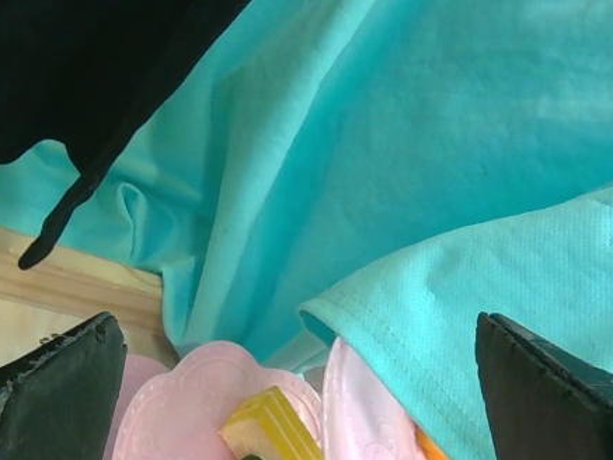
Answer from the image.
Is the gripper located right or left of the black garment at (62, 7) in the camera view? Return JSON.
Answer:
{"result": "right"}
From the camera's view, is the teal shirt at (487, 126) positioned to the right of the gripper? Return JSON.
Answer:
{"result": true}
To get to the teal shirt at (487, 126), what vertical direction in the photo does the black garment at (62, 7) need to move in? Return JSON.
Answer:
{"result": "down"}
